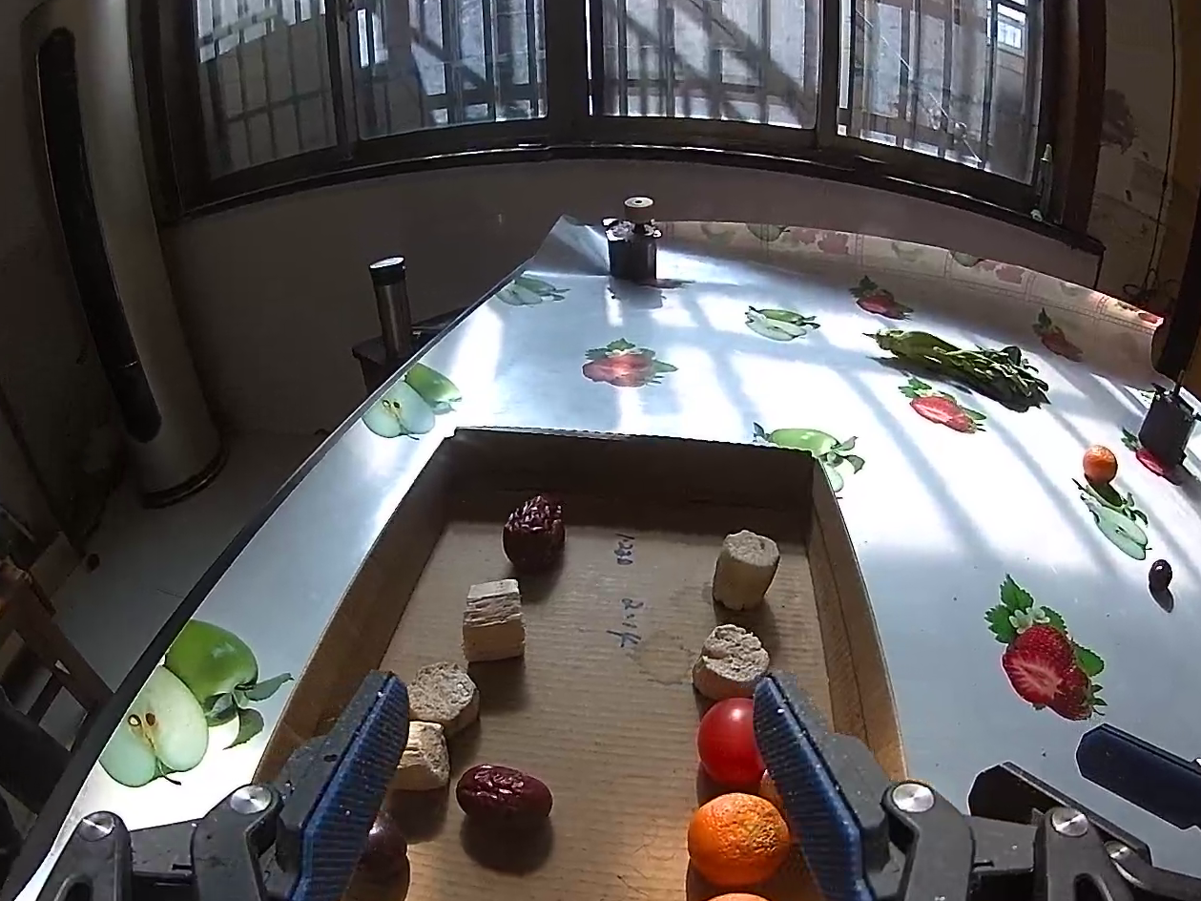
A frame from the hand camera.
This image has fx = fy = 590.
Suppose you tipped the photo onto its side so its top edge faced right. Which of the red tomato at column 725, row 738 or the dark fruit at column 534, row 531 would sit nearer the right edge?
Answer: The dark fruit.
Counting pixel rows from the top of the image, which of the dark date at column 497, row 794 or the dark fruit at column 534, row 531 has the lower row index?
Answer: The dark fruit.
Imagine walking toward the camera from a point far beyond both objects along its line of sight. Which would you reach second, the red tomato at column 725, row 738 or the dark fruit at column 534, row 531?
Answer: The red tomato.
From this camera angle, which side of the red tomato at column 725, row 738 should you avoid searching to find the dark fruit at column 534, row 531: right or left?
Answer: Right.
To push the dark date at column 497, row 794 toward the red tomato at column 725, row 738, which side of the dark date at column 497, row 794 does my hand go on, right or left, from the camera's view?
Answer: Left.
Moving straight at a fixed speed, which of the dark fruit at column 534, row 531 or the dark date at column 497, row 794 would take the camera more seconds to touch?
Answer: The dark fruit.
